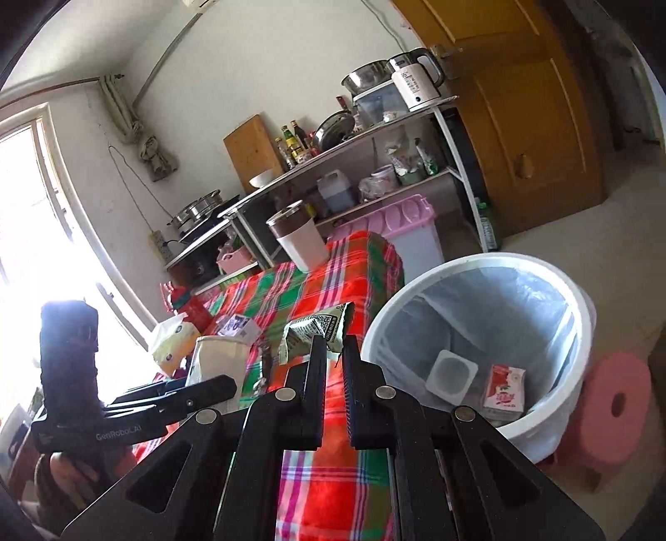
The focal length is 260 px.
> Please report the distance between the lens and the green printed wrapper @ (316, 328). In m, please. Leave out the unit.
0.145
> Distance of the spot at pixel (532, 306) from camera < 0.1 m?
no
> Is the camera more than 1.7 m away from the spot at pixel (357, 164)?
no
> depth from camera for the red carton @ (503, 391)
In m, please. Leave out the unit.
0.224
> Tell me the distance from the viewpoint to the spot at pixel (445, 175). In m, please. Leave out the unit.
1.204
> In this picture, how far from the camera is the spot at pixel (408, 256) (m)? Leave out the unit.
1.039
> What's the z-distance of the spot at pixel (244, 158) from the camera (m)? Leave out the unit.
1.391
